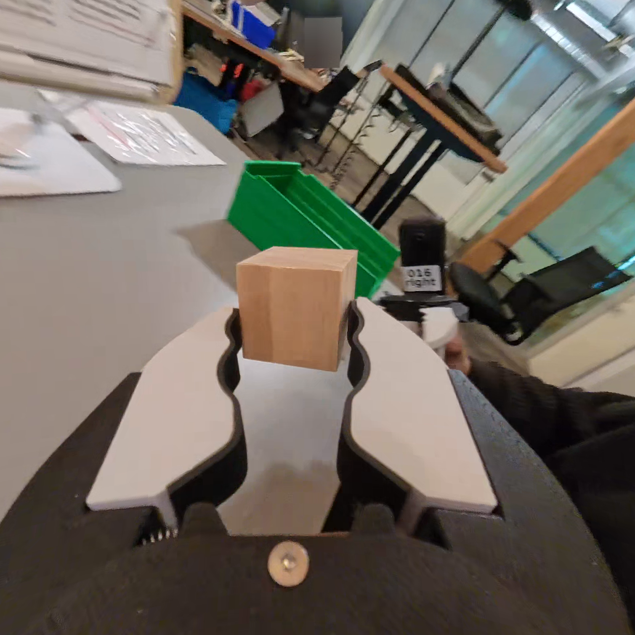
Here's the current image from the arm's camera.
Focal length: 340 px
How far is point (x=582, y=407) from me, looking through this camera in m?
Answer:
It's roughly 0.460 m from the lens.
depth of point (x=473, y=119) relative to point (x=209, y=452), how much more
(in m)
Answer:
Depth difference is 1.578 m.
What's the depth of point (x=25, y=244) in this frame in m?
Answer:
Estimated at 0.319 m.
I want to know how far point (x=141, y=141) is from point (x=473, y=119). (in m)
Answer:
Looks like 1.571 m.
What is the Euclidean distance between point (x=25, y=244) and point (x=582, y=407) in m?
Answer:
The distance is about 0.674 m.
